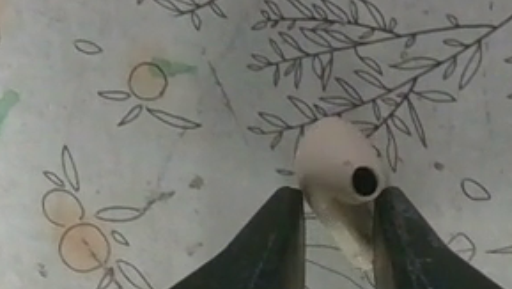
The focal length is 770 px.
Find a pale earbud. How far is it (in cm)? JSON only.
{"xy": [337, 164], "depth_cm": 14.8}
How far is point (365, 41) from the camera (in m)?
0.147
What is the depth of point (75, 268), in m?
0.171
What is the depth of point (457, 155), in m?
0.148
